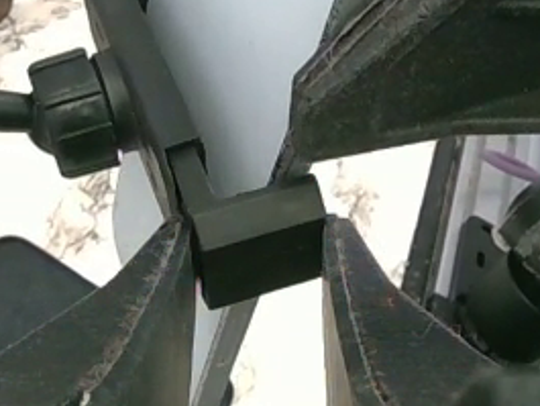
| camera range to the spot at <223, 229> | 14 cm |
| the spot at <225, 129> range from camera | 15 cm |
| the spot at <131, 300> camera distance | 10 cm |
| distance from camera to the spot at <92, 388> | 8 cm |
| camera-to-spot at <367, 321> distance | 9 cm |
| deeper of the spot at <473, 156> and the spot at <439, 17> | the spot at <473, 156> |
| 3D distance between the spot at <225, 129> and the spot at <439, 17> | 6 cm |
